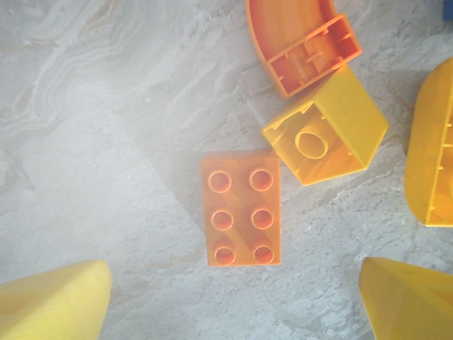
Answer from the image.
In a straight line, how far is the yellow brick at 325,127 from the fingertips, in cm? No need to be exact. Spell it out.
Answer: Six centimetres.
